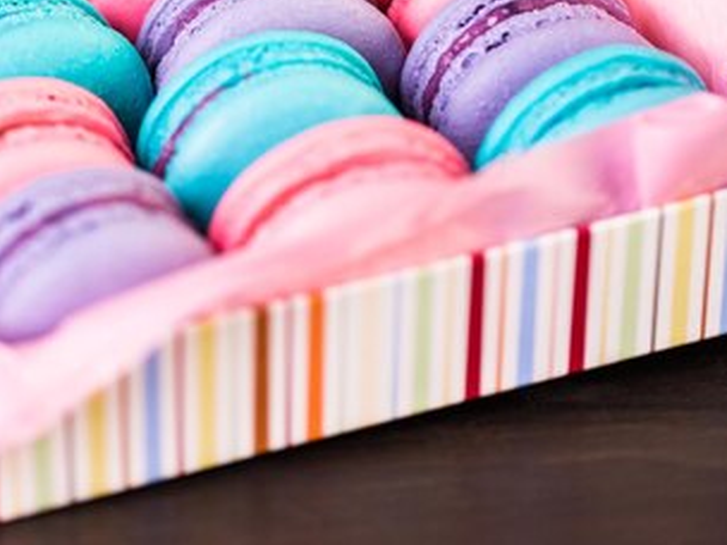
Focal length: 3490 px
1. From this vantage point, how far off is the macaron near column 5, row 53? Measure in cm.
approximately 62.4 centimeters
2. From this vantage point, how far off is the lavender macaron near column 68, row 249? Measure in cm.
approximately 57.3 centimeters
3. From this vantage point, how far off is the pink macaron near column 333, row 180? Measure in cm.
approximately 58.8 centimeters
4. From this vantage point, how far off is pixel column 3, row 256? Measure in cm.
approximately 57.7 centimeters
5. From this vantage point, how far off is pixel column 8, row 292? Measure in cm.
approximately 57.3 centimeters
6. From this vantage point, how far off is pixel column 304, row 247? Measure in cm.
approximately 56.2 centimeters
